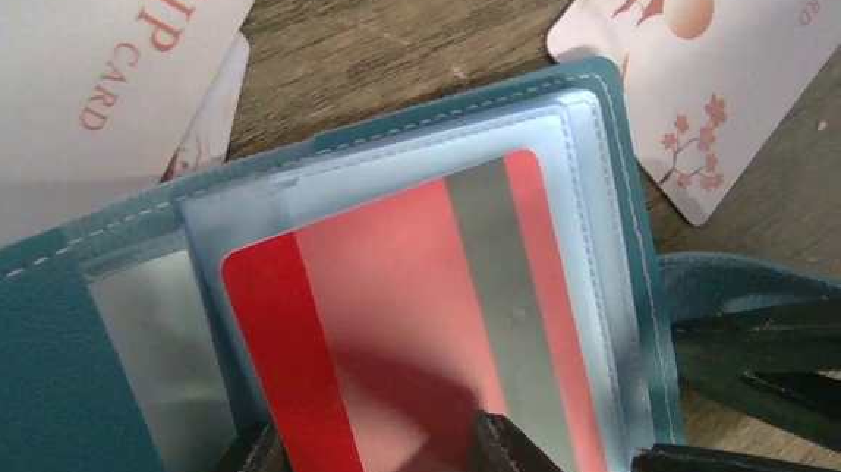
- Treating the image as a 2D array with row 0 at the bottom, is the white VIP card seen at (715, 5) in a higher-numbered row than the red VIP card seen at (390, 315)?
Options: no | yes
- yes
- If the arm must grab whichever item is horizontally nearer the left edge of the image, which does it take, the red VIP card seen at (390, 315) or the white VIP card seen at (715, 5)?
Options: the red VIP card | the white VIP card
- the red VIP card
